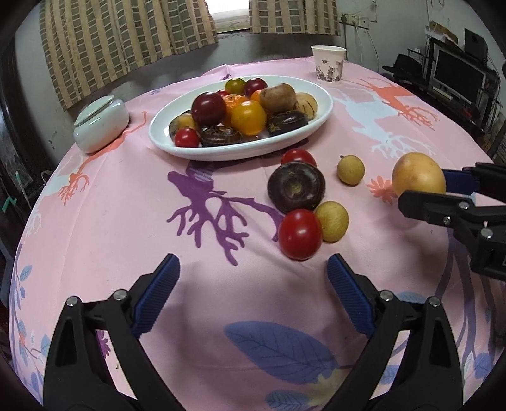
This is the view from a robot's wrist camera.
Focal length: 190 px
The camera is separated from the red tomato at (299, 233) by 11.3 centimetres.
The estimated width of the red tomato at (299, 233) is 2.8 centimetres.
